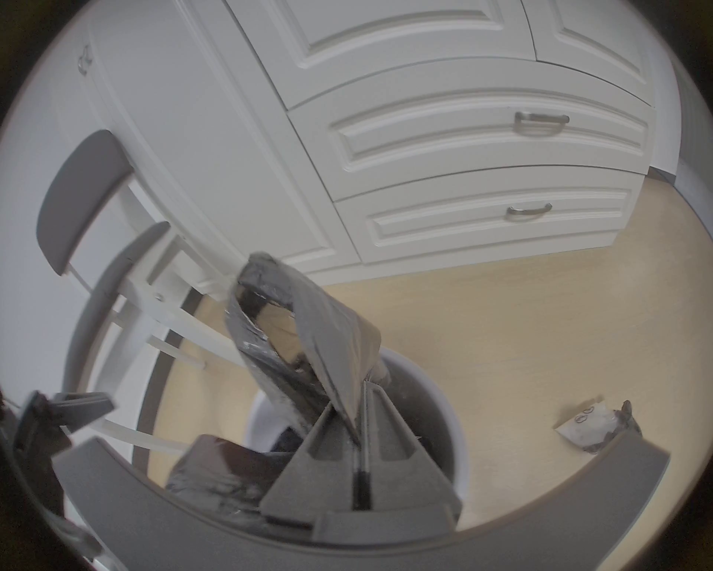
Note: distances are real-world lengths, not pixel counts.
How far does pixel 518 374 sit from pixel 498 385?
47 mm

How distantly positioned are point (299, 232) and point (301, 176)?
0.466 feet

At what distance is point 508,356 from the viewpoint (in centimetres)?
31.1

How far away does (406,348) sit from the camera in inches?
16.05

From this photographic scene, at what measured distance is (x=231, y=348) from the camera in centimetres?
27.5

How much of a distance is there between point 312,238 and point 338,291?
19.3 cm

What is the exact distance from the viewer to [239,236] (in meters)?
0.460

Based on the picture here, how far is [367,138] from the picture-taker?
0.259m

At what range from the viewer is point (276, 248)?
48.6 cm

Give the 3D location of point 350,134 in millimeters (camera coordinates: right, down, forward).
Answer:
(-9, -241, 256)

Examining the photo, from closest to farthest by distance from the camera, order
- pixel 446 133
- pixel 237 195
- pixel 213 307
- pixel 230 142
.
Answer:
pixel 446 133
pixel 230 142
pixel 237 195
pixel 213 307

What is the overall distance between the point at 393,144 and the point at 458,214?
19.0cm

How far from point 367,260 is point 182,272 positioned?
78.7cm

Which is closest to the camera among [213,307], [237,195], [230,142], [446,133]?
[446,133]

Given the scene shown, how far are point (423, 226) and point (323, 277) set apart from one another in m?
0.324

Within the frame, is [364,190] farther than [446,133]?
Yes

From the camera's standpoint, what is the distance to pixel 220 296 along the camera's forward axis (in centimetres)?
76.6

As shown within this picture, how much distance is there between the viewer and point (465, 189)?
11.93 inches

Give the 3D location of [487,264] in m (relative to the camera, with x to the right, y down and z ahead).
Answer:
(0.348, -0.057, 0.448)

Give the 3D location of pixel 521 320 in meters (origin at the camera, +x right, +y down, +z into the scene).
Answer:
(0.365, 0.075, 0.337)

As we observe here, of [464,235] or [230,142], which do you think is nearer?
[230,142]

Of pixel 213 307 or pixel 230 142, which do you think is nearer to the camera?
pixel 230 142

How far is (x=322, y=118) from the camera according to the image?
0.235 m
